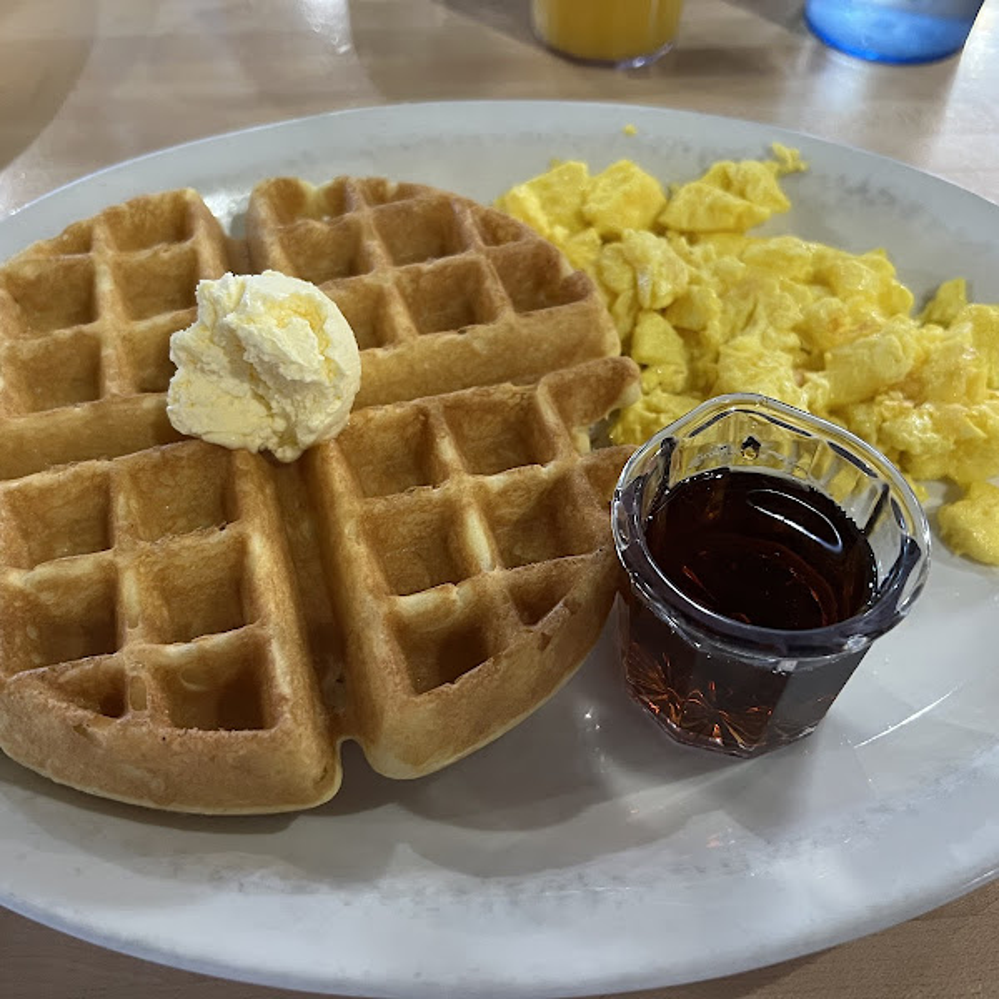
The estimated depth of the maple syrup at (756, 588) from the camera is 316 mm.
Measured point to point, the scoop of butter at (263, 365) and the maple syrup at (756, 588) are 117 mm apart.
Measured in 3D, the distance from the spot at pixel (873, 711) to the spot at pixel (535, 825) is 81 mm.
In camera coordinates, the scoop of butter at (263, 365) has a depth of 321 mm.
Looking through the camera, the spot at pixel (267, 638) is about 310 mm away.
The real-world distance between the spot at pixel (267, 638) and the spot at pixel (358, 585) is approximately 24 mm.
